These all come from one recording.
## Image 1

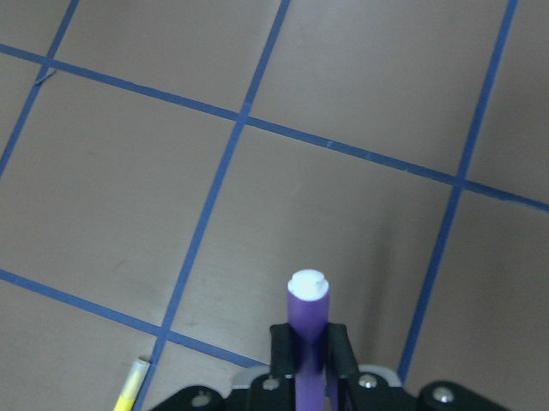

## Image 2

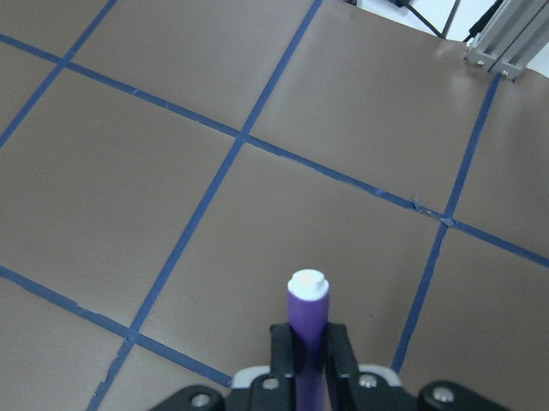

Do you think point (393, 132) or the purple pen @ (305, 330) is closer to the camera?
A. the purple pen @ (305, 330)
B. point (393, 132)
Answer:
A. the purple pen @ (305, 330)
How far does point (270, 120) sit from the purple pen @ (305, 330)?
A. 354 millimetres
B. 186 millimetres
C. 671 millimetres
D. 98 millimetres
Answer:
A. 354 millimetres
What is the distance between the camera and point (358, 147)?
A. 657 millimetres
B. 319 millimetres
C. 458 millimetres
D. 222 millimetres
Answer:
C. 458 millimetres
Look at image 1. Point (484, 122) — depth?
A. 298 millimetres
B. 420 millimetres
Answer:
B. 420 millimetres
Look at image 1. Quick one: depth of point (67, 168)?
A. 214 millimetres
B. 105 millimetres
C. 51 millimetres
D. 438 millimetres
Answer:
D. 438 millimetres
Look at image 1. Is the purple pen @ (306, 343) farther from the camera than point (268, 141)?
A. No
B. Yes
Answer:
A. No
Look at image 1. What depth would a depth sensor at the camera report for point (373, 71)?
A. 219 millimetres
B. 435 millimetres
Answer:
B. 435 millimetres
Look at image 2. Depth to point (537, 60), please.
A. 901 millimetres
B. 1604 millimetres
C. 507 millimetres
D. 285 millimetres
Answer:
C. 507 millimetres
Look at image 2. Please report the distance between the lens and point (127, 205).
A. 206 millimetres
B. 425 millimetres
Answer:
B. 425 millimetres
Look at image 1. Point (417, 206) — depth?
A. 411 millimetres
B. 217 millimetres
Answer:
A. 411 millimetres
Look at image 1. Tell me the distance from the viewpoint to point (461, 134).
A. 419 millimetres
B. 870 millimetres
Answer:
A. 419 millimetres
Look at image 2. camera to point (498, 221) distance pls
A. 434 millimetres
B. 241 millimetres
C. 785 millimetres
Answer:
A. 434 millimetres
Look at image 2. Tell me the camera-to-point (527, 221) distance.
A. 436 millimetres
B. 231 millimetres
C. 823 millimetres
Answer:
A. 436 millimetres
